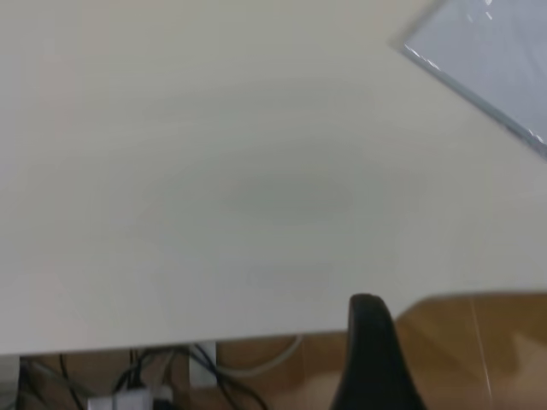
the surface at <233, 62> observed depth ... 530 millimetres
the surface at <300, 17> distance from lens ... 548 millimetres
the surface at <276, 348> observed depth ... 1101 millimetres
depth of the surface at <200, 396> ... 1058 millimetres
the surface at <449, 366> distance from viewpoint ... 1104 millimetres
